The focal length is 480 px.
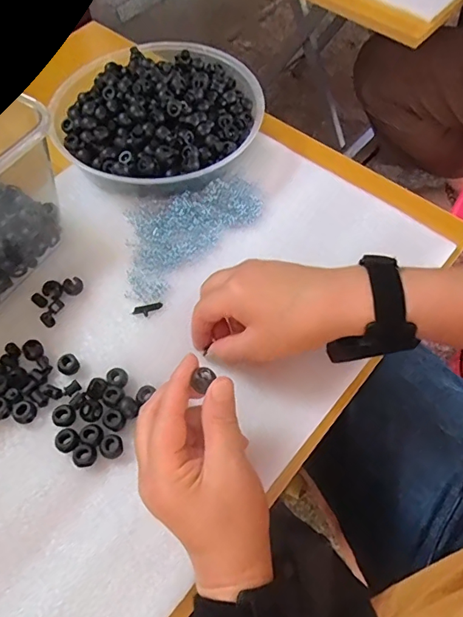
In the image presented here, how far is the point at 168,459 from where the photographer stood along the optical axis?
29.4 centimetres

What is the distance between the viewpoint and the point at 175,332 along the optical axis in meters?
0.420

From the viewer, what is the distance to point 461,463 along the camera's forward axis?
41.3 cm

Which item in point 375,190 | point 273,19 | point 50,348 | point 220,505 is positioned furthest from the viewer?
point 273,19

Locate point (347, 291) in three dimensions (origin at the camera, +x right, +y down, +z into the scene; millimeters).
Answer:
(81, -12, 336)

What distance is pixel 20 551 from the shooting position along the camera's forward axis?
33.8 centimetres

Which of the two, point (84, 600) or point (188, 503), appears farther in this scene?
point (84, 600)

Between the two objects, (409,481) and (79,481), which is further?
(409,481)

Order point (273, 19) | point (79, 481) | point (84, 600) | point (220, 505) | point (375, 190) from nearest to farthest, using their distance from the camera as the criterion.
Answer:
point (220, 505) < point (84, 600) < point (79, 481) < point (375, 190) < point (273, 19)

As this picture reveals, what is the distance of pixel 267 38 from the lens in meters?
1.415

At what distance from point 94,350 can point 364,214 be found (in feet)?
0.969

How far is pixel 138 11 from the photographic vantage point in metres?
1.464

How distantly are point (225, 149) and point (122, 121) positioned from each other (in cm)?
10.9

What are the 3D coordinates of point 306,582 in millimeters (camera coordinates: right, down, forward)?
(50, 183, 320)

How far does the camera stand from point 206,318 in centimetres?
37.5

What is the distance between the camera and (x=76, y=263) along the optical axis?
0.454 metres

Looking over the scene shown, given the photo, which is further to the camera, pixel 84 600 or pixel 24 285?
pixel 24 285

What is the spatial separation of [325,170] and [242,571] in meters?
0.388

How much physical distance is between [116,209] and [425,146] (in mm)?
646

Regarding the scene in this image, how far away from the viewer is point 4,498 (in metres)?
0.355

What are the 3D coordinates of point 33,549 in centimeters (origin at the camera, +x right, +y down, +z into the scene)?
(-14.1, 17.1, 33.9)

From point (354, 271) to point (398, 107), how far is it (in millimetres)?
596

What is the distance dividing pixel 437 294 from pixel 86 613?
319 millimetres
